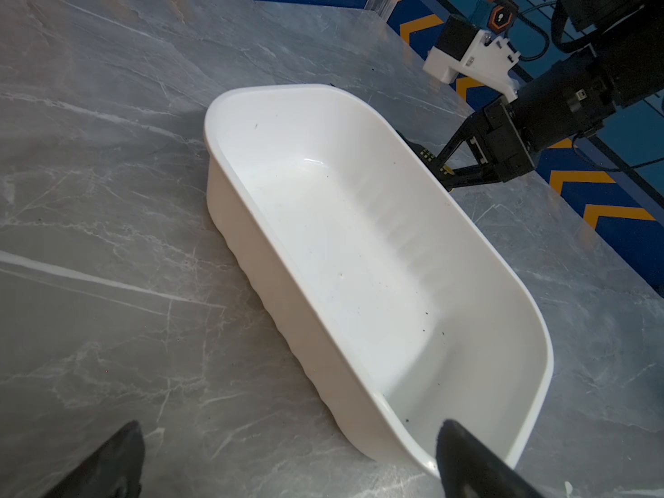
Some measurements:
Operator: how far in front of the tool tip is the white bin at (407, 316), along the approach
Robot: 145 mm
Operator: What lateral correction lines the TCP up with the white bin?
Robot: right 94 mm
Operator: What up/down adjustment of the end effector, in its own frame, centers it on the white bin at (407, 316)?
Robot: down 60 mm
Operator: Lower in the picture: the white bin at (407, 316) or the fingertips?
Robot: the fingertips
